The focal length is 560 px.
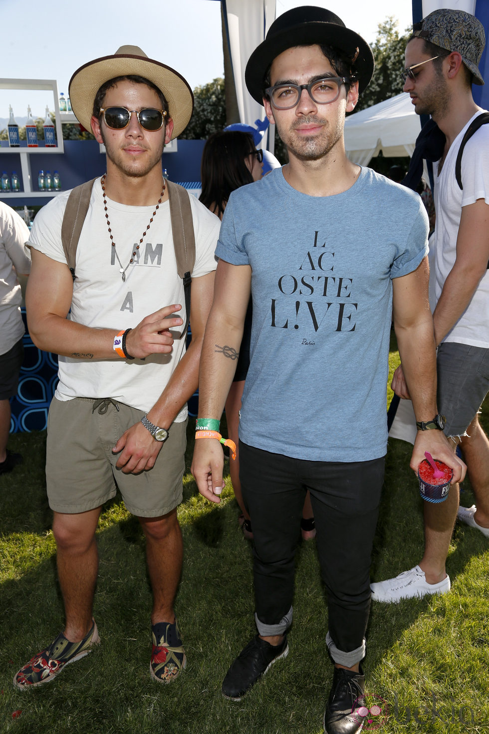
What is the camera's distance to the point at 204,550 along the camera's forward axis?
3.28 m

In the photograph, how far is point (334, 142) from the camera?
1711 millimetres

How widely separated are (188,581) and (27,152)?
8.61 meters

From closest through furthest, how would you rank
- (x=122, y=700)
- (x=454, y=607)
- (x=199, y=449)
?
(x=199, y=449) < (x=122, y=700) < (x=454, y=607)

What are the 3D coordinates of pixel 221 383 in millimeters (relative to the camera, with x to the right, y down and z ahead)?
(-78, 56, 1928)

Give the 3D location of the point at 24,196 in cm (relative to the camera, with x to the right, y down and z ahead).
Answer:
(-373, -289, 945)

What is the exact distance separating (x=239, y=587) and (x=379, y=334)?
177 cm

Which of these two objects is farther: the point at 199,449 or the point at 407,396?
the point at 407,396

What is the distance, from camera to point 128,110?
208 centimetres

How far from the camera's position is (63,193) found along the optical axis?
213 cm

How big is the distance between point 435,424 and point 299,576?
1.51 m

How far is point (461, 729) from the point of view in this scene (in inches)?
82.9

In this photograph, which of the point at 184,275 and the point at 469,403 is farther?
the point at 469,403

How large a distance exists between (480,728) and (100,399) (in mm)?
1910

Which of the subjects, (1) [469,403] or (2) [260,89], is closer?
(2) [260,89]

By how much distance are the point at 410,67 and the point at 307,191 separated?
4.60 ft

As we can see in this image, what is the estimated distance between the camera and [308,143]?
1.69m

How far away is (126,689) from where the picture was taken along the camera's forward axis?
2.31 m

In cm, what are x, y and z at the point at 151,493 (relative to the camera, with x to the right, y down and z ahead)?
(-37, 50, 220)

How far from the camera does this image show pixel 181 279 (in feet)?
7.16

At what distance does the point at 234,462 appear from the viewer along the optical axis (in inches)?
123

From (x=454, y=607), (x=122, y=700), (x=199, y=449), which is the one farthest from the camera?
(x=454, y=607)

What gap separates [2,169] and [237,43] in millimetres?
5337
